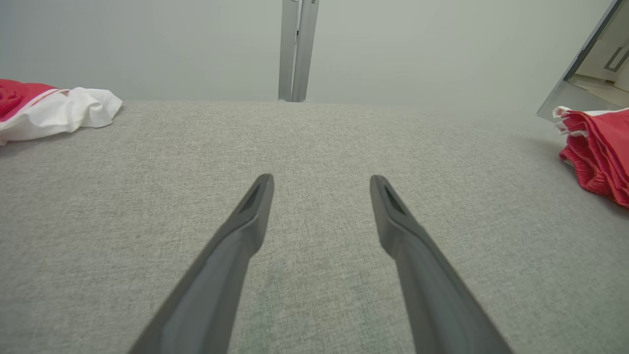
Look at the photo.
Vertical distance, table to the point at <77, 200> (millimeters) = 0
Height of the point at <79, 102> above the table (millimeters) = 18
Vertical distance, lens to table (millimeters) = 133
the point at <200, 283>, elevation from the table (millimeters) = 68
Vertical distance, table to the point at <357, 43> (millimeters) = 16
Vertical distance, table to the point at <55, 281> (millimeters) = 0
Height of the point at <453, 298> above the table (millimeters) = 79
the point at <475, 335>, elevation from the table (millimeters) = 81
